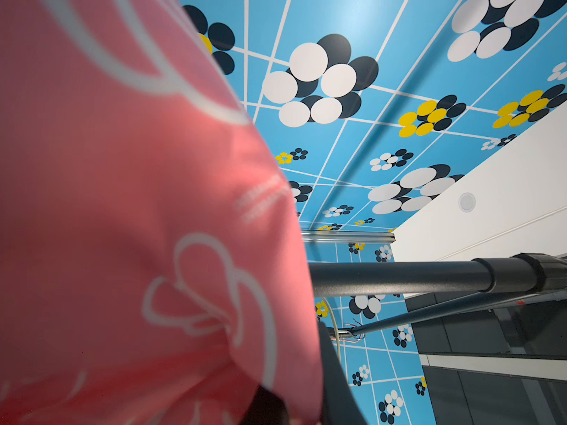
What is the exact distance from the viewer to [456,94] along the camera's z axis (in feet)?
1.240

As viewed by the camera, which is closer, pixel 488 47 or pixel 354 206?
pixel 488 47

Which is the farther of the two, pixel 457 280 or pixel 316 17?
pixel 316 17

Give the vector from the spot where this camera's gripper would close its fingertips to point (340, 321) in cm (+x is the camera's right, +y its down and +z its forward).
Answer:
(18.4, 28.2, 68.1)

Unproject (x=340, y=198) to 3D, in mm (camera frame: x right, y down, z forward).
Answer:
(168, -40, 673)

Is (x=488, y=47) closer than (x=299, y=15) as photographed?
No

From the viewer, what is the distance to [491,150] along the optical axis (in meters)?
0.513

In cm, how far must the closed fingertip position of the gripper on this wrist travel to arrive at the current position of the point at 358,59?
35.5

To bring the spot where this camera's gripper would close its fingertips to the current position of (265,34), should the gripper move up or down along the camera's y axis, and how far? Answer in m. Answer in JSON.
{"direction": "up", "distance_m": 0.260}

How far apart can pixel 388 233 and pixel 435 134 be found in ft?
1.699

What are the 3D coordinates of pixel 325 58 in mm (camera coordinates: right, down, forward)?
(60, -205, 325)

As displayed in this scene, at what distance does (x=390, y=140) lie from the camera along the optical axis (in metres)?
0.474

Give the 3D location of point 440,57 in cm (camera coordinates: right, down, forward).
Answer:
(23.0, -21.3, 32.3)

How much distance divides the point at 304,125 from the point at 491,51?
29.6 centimetres

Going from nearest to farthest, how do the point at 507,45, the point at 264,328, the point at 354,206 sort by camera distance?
the point at 264,328 < the point at 507,45 < the point at 354,206

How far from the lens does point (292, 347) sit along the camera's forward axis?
7.2 cm

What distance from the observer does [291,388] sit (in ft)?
0.227

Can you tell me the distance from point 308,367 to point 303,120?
40.5cm

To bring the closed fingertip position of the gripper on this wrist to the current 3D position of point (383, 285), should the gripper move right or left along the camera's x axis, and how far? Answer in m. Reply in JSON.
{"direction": "right", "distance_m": 0.066}

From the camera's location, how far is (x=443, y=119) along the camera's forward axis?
16.86 inches

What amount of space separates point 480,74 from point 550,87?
0.497 feet

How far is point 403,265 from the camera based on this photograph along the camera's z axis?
0.576ft

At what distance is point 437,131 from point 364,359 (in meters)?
0.645

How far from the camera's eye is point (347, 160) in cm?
52.6

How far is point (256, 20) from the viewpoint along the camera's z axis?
282 millimetres

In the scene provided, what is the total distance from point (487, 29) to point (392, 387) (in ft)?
2.744

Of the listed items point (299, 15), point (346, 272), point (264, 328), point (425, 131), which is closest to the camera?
point (264, 328)
